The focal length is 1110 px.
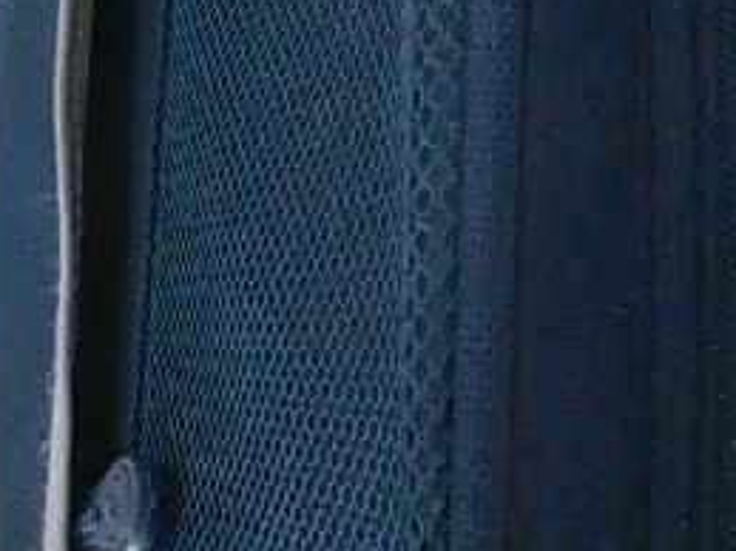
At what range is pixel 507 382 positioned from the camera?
0.098 metres

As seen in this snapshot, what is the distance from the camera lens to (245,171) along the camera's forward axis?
14.3 centimetres

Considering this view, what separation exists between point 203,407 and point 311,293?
2.7 cm

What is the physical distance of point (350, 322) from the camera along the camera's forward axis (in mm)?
123

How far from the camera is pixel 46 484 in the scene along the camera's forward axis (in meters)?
0.173

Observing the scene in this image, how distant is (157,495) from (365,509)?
1.80 inches

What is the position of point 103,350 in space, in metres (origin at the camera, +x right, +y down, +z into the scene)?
(-0.039, 0.011, 0.170)

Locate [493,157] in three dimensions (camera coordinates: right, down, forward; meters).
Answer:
(0.011, -0.010, 0.099)

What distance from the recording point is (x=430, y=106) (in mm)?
103

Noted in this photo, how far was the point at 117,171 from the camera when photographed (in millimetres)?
169

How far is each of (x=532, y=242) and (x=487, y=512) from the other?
0.025 metres

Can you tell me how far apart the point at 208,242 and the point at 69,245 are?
0.035 metres

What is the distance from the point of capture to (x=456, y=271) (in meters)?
0.100

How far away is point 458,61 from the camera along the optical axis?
101mm

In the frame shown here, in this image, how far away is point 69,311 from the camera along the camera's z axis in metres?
0.174

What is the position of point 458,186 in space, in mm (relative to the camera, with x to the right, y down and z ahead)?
(8, -8, 100)
